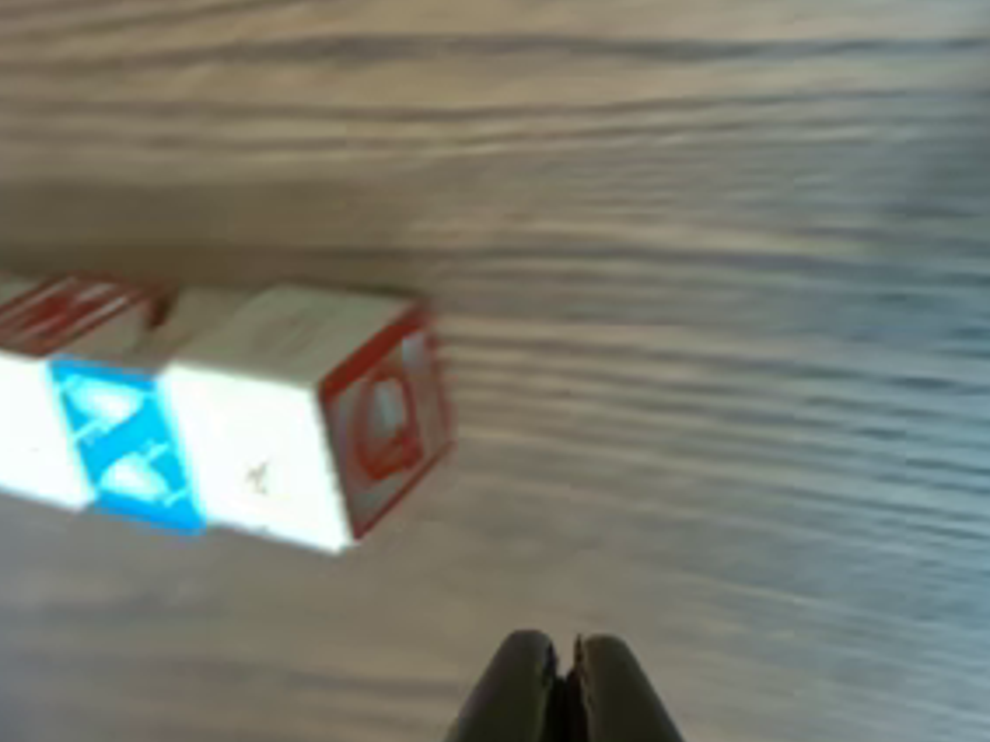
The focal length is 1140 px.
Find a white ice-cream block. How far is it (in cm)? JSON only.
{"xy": [194, 407], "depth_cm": 17.6}
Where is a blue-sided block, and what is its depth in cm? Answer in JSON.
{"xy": [106, 400], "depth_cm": 18.7}
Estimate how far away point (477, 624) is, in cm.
21.5
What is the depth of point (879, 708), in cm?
17.7
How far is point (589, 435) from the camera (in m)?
0.181
